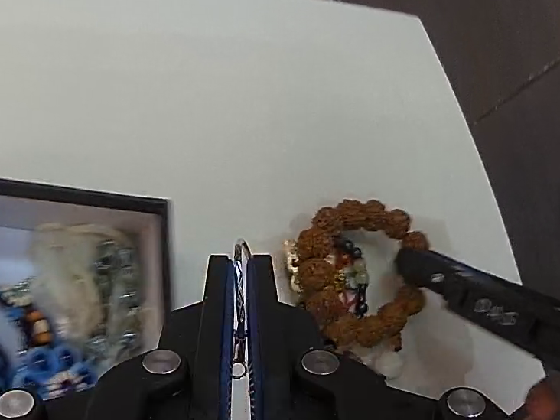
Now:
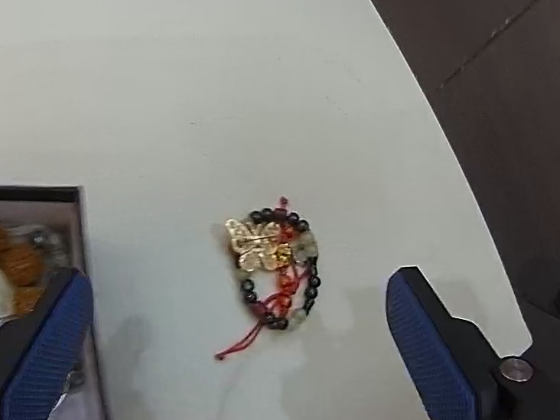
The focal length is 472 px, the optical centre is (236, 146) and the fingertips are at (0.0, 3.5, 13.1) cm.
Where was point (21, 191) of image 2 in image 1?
[103, 198]
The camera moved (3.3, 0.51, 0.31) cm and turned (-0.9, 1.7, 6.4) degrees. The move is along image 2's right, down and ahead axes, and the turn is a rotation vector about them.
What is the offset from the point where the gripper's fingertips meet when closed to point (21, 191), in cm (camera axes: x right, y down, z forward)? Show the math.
In image 1: (103, 198)
Lens distortion: too large to triangulate
Depth ≈ 17.7 cm
Right of the camera ≈ -8.7 cm
Down from the camera ≈ 1.8 cm
Offset = (right, down, depth) − fingertips = (-8.7, 1.8, 17.7) − (0.0, 3.5, 13.1) = (-8.7, -1.7, 4.6) cm
Between the fingers? no
